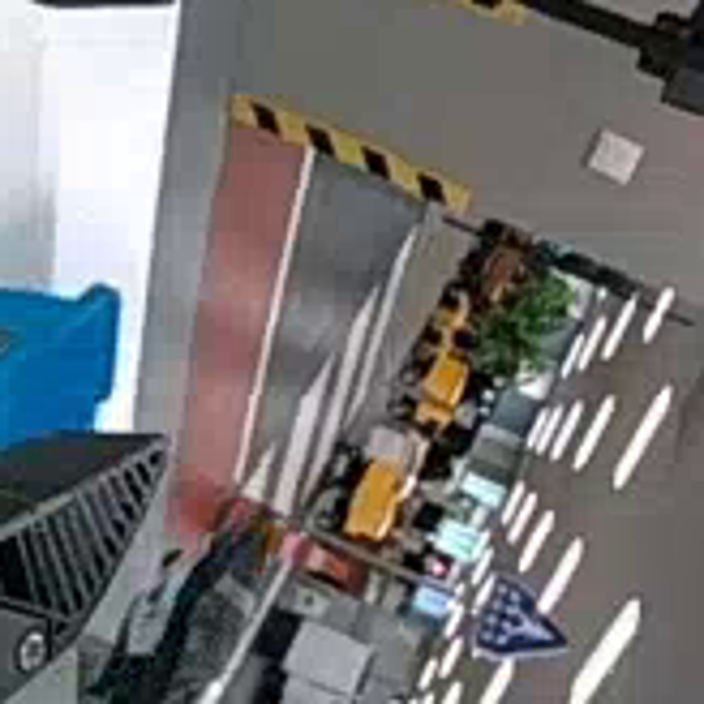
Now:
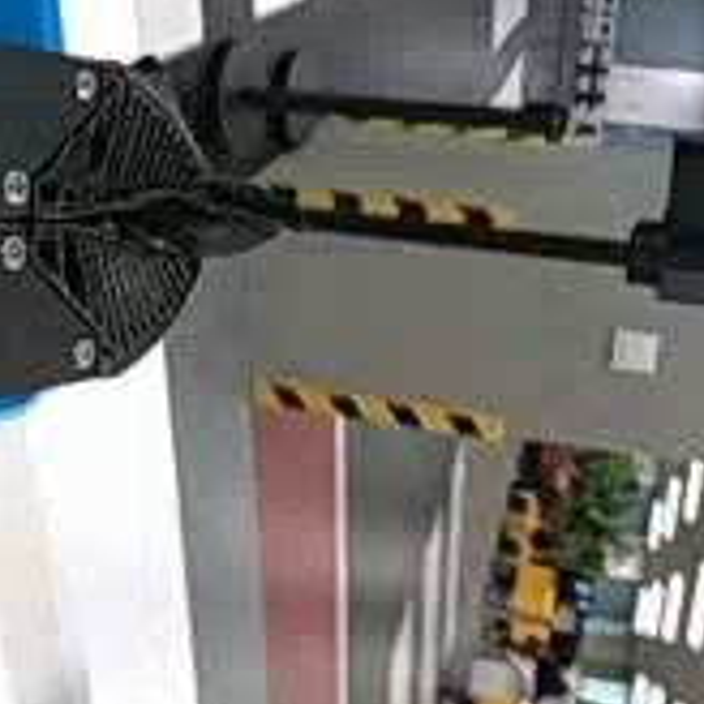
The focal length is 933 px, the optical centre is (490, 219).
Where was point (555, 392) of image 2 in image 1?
[528, 179]
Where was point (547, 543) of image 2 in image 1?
[468, 343]
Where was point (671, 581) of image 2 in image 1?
[572, 407]
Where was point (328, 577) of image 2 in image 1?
[262, 307]
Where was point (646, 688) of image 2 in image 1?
[521, 494]
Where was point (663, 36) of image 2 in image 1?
out of view
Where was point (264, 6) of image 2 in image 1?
out of view
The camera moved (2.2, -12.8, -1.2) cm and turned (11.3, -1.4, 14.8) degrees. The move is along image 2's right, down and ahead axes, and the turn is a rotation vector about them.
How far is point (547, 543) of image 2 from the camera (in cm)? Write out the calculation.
Same point in image 1: (468, 343)
Lens distortion: small
Without the rotation = (468, 343) rotated by (-11.3, 1.4, -14.8) degrees = (549, 534)
Parallax in y = 534 - 543 = -9 px, too small to triangulate
Depth ≈ 1192.3 cm
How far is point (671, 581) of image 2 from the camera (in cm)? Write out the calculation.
Same point in image 1: (572, 407)
Lens distortion: small
Without the rotation = (572, 407) rotated by (-11.3, 1.4, -14.8) degrees = (673, 575)
Parallax in y = 575 - 581 = -6 px, too small to triangulate
Depth ≈ 1151.5 cm
